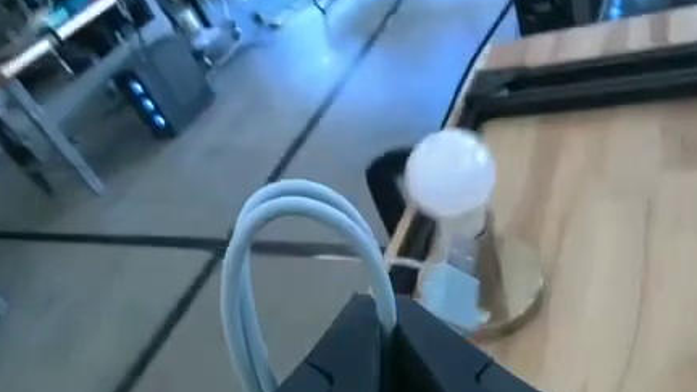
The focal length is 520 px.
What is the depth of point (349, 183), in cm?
223.7
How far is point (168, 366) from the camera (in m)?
1.84
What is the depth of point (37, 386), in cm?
208.2
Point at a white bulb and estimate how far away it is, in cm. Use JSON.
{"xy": [452, 170], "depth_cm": 32.9}
